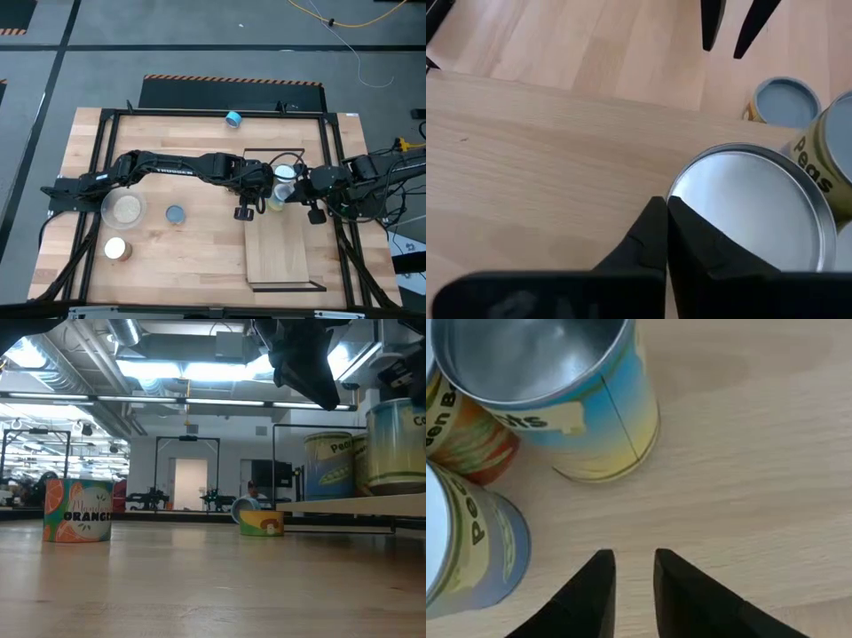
How far must the jaws travel forward to reach the level of the blue-and-yellow can at (554, 367), in millimeters? A rough figure will do.
43 millimetres
How far apart sideways are the gripper tips and the blue-and-yellow can at (554, 367), and in what direction, in millimeters? A rough figure will do.
left by 24 millimetres
Which way in the onboard image, up or down, gets the tool pointing at the blue-and-yellow can at (554, 367)?
up
